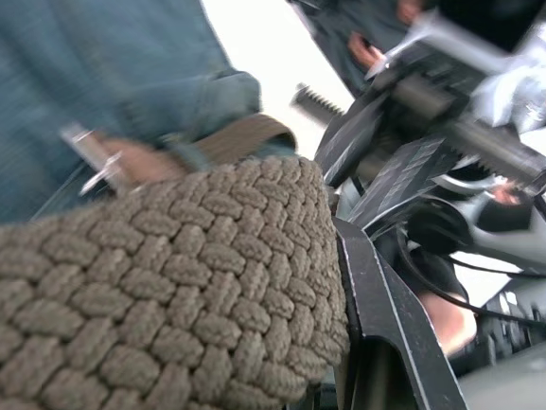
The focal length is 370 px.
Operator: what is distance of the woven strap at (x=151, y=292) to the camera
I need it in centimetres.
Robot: 5.2 centimetres
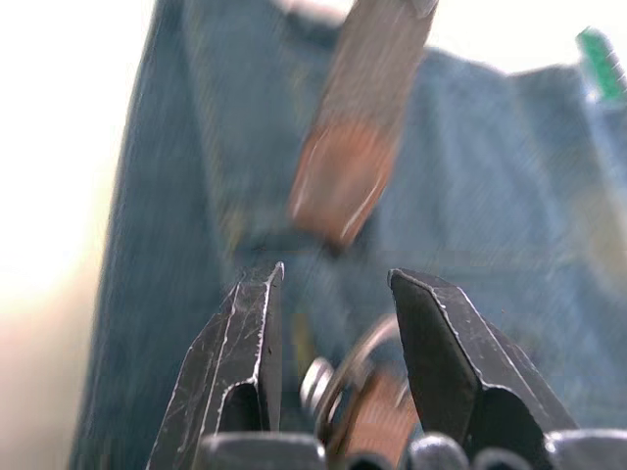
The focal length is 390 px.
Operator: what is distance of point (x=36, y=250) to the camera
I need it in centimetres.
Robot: 11.1 centimetres
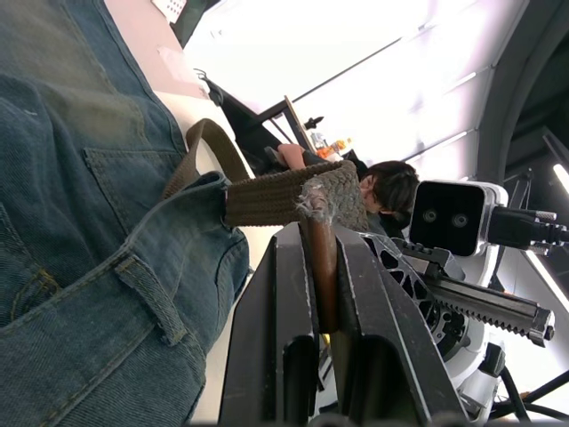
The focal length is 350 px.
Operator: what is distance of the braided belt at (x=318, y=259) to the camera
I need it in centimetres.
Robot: 7.6 centimetres
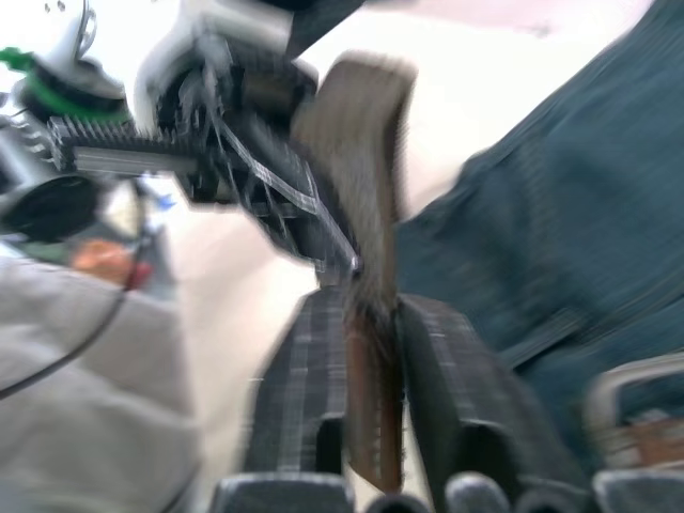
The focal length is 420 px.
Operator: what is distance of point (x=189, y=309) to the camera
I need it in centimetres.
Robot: 36.2 centimetres
